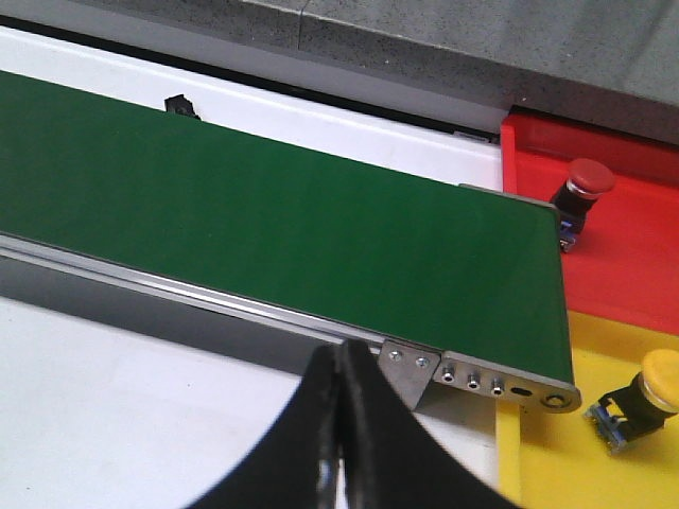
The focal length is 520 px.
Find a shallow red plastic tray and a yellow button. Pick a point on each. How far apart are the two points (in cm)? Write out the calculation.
Shallow red plastic tray: pixel (621, 267), depth ≈ 45.5 cm
Yellow button: pixel (661, 363), depth ≈ 30.1 cm
Difference across the image ≈ 7.6 cm
Depth difference = 45.5 − 30.1 = 15.4 cm
Straight-line distance = √(difference across the image² + depth difference²) = √(7.6² + 15.4²) = 17.2 cm
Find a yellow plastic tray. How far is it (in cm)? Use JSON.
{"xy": [555, 461], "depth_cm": 33.1}
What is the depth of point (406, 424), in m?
0.080
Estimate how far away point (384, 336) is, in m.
0.299
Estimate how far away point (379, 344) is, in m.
0.301
